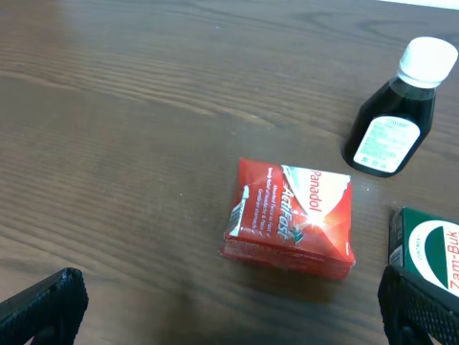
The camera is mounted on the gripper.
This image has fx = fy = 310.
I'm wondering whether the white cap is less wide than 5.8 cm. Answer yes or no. yes
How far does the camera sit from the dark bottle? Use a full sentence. The distance between the lens and the dark bottle is 23.1 cm.
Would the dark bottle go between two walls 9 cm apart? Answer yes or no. yes
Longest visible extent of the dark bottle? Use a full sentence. The span of the dark bottle along its longest direction is 11.1 cm.
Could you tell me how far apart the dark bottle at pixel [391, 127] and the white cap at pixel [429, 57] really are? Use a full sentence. The straight-line distance between the dark bottle at pixel [391, 127] and the white cap at pixel [429, 57] is 5.3 cm.
